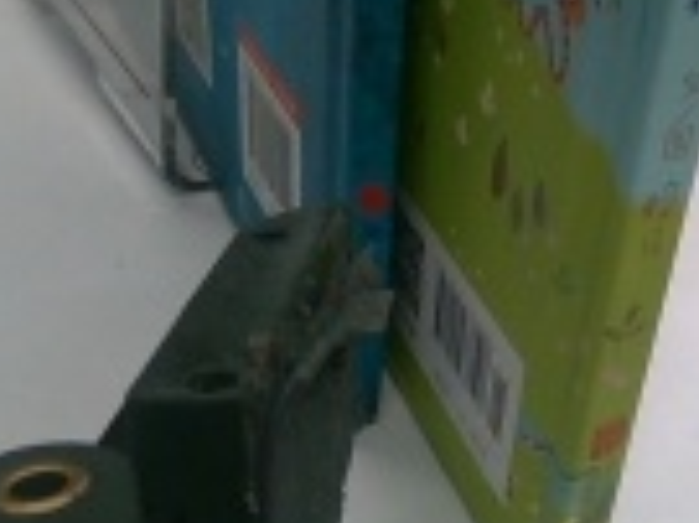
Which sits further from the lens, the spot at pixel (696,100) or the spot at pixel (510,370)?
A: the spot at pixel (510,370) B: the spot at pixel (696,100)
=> A
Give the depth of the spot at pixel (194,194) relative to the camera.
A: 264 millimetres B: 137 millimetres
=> A
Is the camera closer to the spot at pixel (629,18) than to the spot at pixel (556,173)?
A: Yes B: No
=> A
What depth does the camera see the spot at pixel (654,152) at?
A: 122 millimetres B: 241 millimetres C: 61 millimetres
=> A
